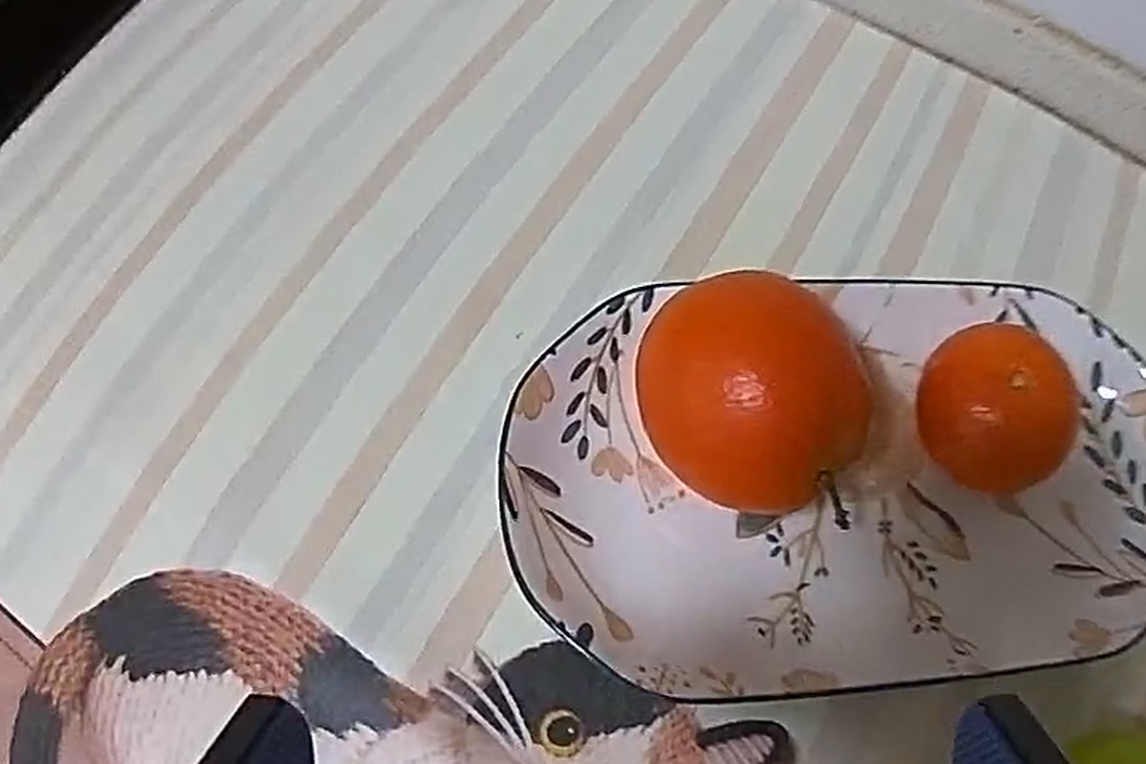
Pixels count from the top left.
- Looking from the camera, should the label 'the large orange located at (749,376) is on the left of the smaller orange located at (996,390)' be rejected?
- No.
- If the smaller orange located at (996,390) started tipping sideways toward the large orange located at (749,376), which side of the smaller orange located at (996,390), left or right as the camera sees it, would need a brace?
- Left.
